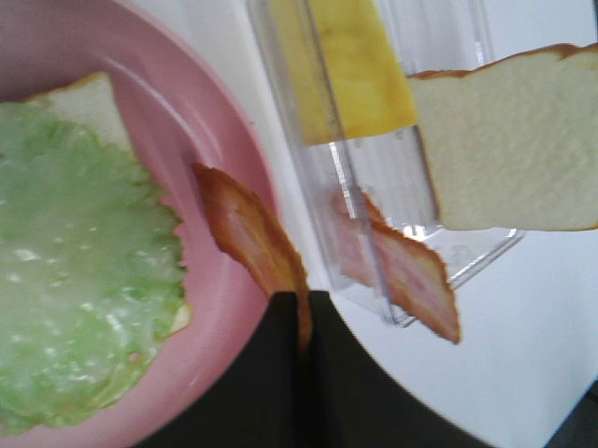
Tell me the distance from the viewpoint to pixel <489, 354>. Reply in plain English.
From the lens, pixel <489, 354> is about 37.4 cm away.

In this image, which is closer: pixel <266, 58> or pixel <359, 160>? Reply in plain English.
Between pixel <266, 58> and pixel <359, 160>, the lens is nearest to pixel <266, 58>.

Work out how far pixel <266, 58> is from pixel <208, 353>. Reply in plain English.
A straight line from pixel <266, 58> to pixel <208, 353> would be 15.2 cm long.

